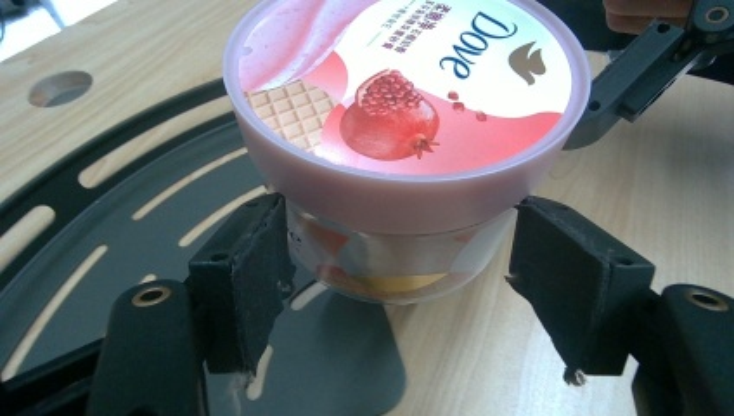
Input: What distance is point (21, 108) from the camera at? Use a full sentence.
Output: From the viewpoint of this photo, point (21, 108) is 12 inches away.
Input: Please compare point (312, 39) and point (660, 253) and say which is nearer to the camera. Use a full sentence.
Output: Comparing point (312, 39) with point (660, 253), the nearer to the camera is point (312, 39).
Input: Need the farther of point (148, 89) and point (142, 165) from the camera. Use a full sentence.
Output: Comparing point (148, 89) with point (142, 165), the object at greater depth is point (148, 89).
